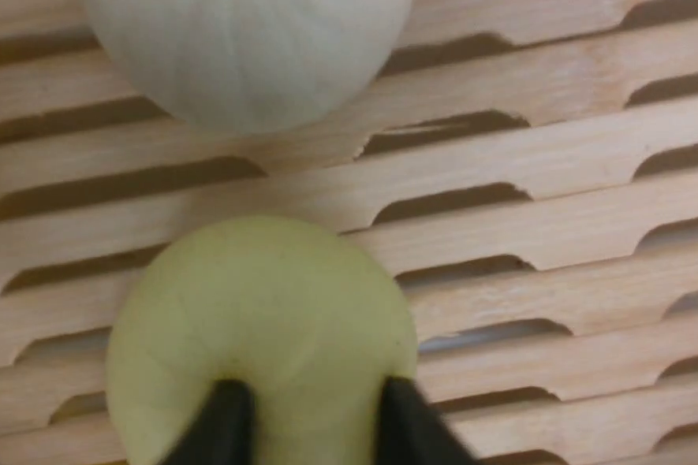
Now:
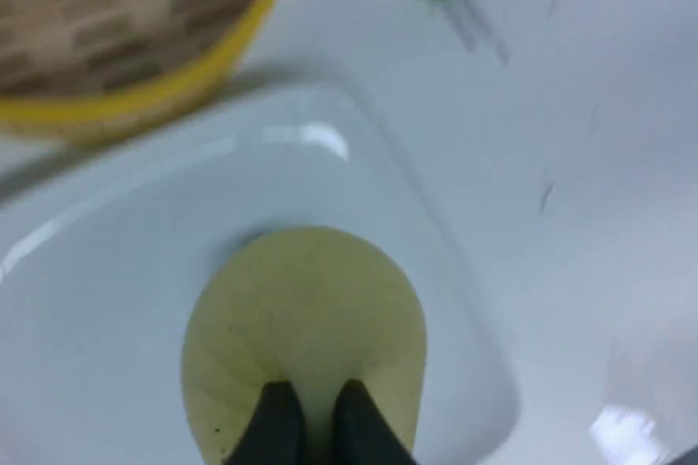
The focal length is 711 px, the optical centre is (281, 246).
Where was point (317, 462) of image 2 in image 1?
on the gripper
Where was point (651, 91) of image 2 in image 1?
out of view
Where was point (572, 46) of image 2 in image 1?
out of view
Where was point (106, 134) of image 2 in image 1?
out of view
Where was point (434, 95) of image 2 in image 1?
out of view
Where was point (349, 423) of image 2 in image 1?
on the gripper
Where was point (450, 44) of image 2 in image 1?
out of view
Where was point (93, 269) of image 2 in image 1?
out of view
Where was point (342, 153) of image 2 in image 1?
out of view
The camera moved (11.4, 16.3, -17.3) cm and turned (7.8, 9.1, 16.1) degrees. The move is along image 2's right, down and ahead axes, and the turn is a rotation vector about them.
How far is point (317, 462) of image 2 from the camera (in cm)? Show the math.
Match in image 1: it moves with the camera, so can't triangulate
Estimated depth ≈ 10.3 cm
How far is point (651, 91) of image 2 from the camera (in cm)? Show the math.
Match in image 1: out of view, so can't triangulate
Estimated depth ≈ 42.4 cm
